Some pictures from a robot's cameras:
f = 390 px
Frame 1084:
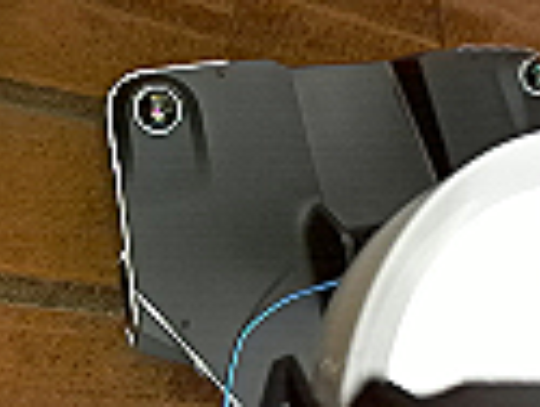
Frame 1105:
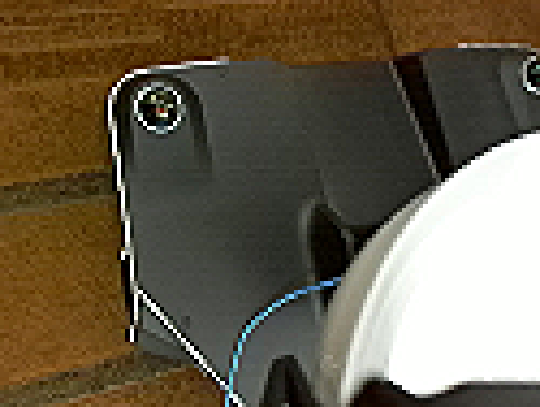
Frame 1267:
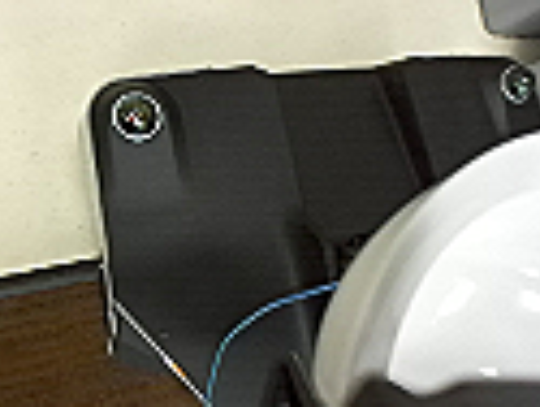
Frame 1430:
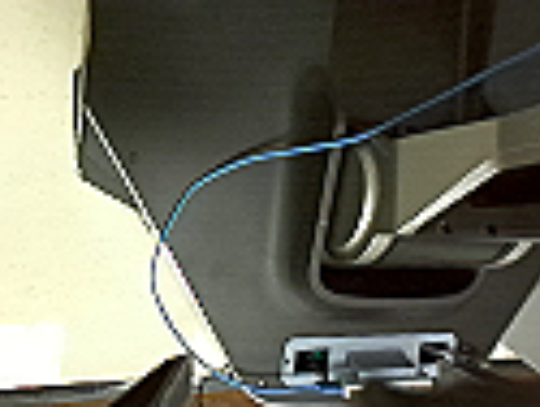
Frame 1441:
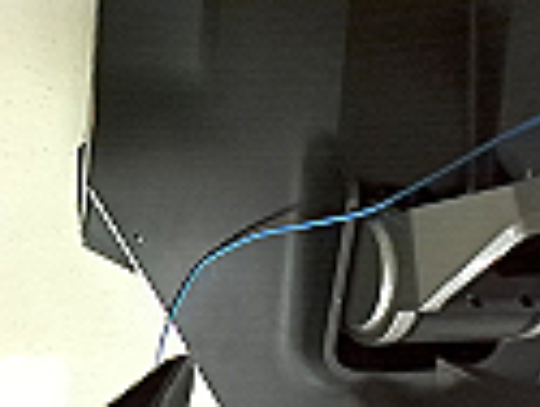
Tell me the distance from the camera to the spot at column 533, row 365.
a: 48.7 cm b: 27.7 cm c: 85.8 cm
a

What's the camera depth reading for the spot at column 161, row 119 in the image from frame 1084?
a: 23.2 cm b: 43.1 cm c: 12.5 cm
b

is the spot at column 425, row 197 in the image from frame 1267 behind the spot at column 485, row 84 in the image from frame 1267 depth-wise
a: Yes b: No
b

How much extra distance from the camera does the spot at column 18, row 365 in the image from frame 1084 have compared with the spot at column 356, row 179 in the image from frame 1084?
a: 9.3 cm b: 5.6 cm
a

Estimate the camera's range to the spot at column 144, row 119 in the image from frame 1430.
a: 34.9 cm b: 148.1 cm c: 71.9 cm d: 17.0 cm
a

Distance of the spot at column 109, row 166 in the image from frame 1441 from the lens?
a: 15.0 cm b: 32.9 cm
b

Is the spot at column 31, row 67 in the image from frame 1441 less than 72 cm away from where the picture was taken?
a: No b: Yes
b

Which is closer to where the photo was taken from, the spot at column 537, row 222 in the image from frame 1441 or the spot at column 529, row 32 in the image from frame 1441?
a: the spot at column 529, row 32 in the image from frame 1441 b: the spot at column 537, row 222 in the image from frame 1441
b

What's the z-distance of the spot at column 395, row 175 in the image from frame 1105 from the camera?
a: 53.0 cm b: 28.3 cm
a

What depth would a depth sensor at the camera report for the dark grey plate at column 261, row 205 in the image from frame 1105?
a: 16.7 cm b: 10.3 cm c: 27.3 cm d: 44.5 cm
d

